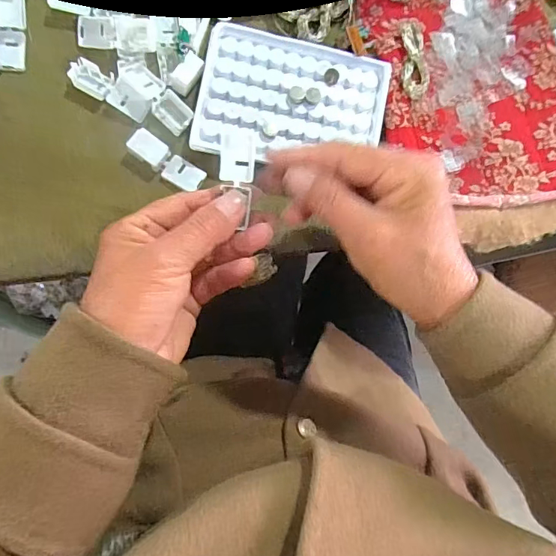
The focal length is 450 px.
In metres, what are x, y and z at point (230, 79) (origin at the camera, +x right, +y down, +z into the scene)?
(-0.033, -0.139, 0.311)

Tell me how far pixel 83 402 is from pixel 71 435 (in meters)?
0.016

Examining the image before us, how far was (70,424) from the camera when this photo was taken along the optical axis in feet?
0.687

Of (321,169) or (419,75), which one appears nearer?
(321,169)

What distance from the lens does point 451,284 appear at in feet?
0.771

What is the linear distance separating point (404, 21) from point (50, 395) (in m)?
0.338

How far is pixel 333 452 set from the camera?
228 mm

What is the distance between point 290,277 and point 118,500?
0.339m

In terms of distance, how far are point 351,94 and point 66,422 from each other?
27.6cm

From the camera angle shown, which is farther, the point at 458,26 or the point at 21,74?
the point at 458,26

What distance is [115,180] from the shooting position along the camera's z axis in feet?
0.995

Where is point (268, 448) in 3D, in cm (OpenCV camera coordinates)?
(-0.6, 11.8, 30.8)

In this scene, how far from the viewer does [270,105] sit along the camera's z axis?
1.028ft

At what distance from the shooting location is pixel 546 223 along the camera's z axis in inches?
13.33

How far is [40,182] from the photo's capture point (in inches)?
11.59

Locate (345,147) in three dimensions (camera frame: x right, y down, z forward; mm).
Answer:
(35, -68, 231)

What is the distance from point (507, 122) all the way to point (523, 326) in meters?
0.184

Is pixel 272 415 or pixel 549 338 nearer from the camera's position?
pixel 549 338

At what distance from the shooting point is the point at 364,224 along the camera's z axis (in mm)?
230

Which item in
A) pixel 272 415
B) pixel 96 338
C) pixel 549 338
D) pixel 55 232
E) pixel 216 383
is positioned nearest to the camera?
pixel 96 338

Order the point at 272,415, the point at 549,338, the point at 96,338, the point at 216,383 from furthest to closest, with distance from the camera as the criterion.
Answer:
the point at 216,383 > the point at 272,415 > the point at 549,338 > the point at 96,338

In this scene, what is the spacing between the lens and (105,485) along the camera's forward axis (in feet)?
0.722

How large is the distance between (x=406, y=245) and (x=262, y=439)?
0.174 meters
